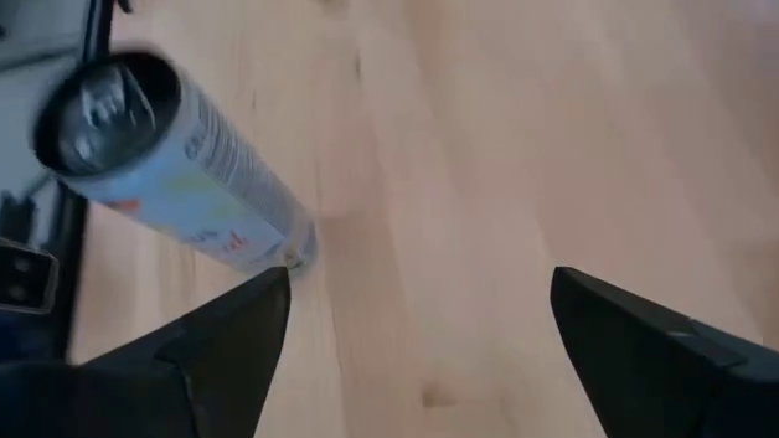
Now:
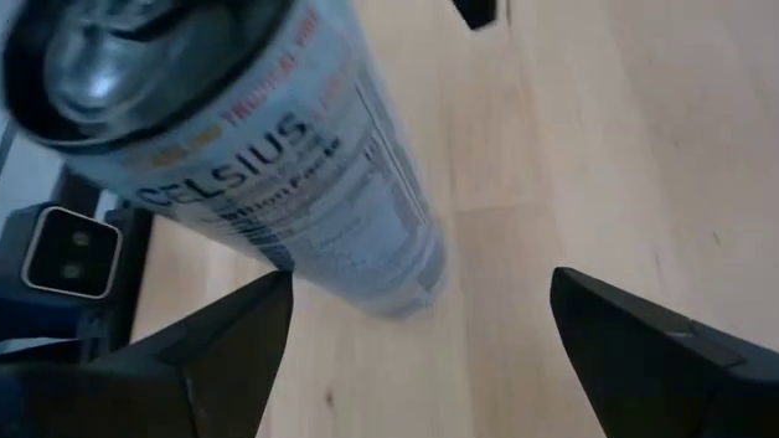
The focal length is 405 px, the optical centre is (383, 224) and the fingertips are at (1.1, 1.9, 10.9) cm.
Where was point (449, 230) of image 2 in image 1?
[318, 228]
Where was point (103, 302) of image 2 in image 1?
[47, 317]
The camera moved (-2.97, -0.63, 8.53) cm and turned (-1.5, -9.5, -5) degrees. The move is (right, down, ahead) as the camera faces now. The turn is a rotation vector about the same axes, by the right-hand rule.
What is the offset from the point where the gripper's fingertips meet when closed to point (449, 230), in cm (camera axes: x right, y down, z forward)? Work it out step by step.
Match in image 1: (318, 228)
Lens distortion: small
With the camera's turn undone = (318, 228) rotated by (1.5, 9.5, 5) degrees = (386, 215)
Disparity in x = 386 − 449 = -63 px
Pixels from centre = 386 − 383 = 3 px
Depth = (focal length × move right − pixels from centre × move ahead) ÷ disparity = (405 × (-2.97) − 3 × 8.53) ÷ (-63) = (-1202.85 − 25.59) ÷ (-63) = -1228.44 ÷ (-63) = 19.5 cm
Right of the camera = (x − centre x) × depth ÷ focal length = (449 − 383) × 19.5 ÷ 405 = 3.2 cm
Down from the camera = (y − centre y) × depth ÷ focal length = (230 − 224) × 19.5 ÷ 405 = 0.3 cm
From the fingertips = (right, down, depth) − fingertips = (3.2, 0.3, 19.5) − (1.1, 1.9, 10.9) = (2.1, -1.6, 8.6) cm
Between the fingers? no
